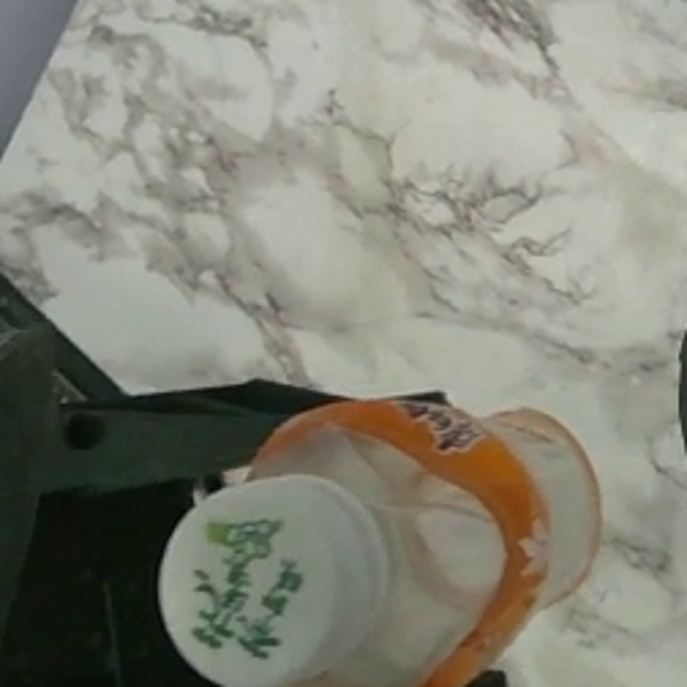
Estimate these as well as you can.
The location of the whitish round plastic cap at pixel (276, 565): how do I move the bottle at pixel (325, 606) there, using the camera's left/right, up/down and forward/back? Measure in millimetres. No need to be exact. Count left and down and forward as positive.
7, -5, 2
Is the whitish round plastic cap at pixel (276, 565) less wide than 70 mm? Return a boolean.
true
